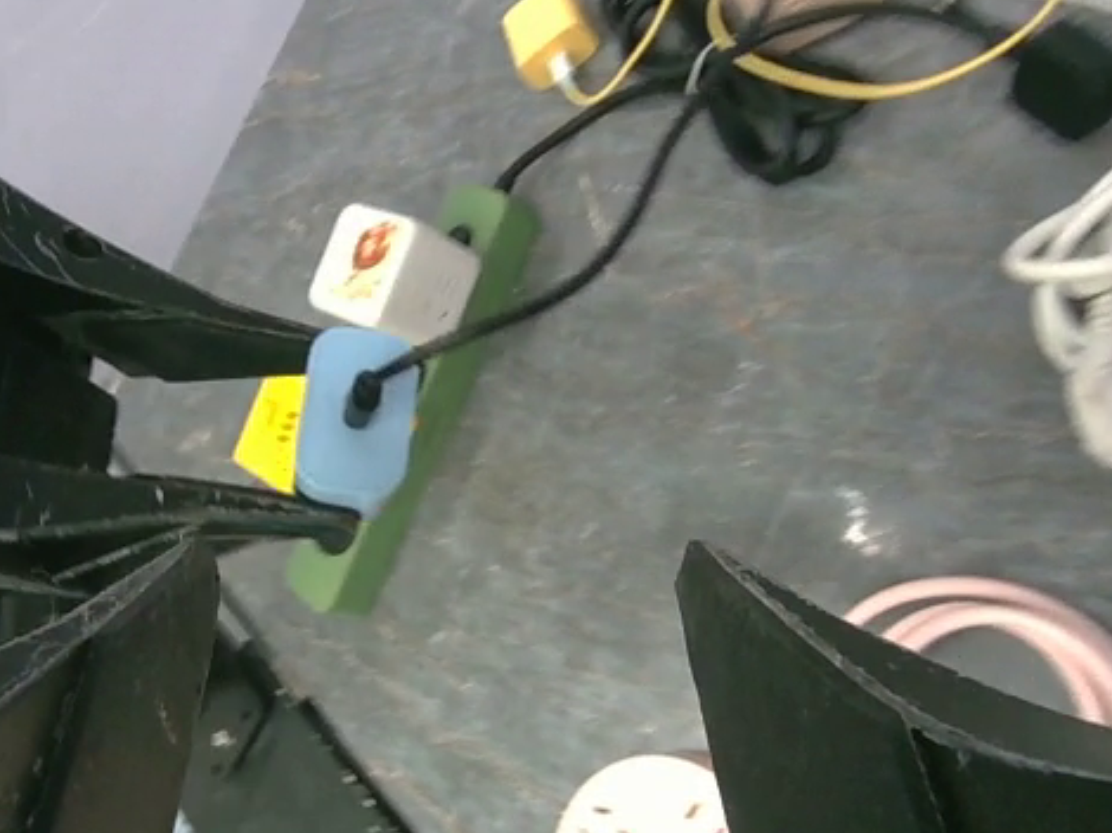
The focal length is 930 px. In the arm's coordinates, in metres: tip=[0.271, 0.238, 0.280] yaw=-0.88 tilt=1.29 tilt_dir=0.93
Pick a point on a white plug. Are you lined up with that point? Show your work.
White plug: pixel (401, 278)
Going straight down, the gripper lands at: (892, 672)
Offset right in the image ≈ -0.173 m
Offset up in the image ≈ 0.188 m
Image right, in the arm's axes = (cos(yaw), sin(yaw)) = (cos(-0.88), sin(-0.88)) = (0.637, -0.771)
Image up, in the arm's axes = (-sin(yaw), cos(yaw)) = (0.771, 0.637)
Move = offset right × image right + offset up × image up = -0.173 × (0.637, -0.771) + 0.188 × (0.771, 0.637) = (0.035, 0.253) m
Target = tip + move = (0.271, 0.238) + (0.035, 0.253) = (0.306, 0.491) m
Distance to move = √(0.035² + 0.253²) = 0.255 m
Lined up (within 0.02 m)? 0.255 ≥ 0.02, so no
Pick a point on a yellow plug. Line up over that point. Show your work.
Yellow plug: pixel (547, 34)
Going straight down, the gripper lands at: (892, 672)
Offset right in the image ≈ -0.116 m
Offset up in the image ≈ 0.340 m
Image right, in the arm's axes = (cos(yaw), sin(yaw)) = (cos(-0.88), sin(-0.88)) = (0.637, -0.771)
Image up, in the arm's axes = (-sin(yaw), cos(yaw)) = (0.771, 0.637)
Move = offset right × image right + offset up × image up = -0.116 × (0.637, -0.771) + 0.340 × (0.771, 0.637) = (0.188, 0.306) m
Target = tip + move = (0.271, 0.238) + (0.188, 0.306) = (0.459, 0.544) m
Distance to move = √(0.188² + 0.306²) = 0.359 m
Lined up to begin with (within 0.02 m)? 0.359 ≥ 0.02, so no
